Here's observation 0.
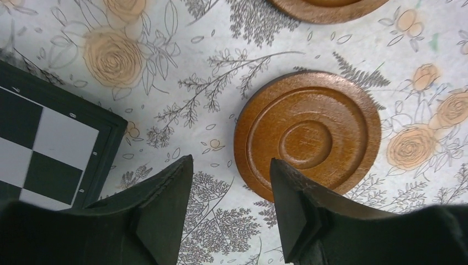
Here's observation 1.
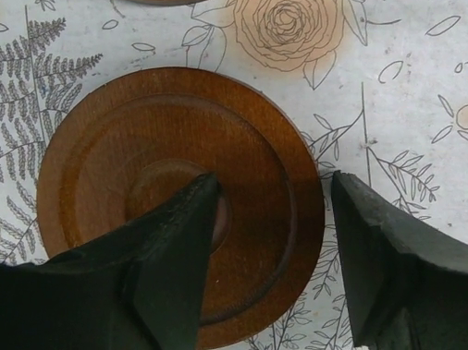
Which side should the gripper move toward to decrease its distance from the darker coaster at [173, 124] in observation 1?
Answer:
Left.
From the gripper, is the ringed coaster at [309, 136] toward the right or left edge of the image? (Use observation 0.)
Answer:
Right.
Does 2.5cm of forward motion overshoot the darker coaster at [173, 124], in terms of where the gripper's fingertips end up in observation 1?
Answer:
Yes.
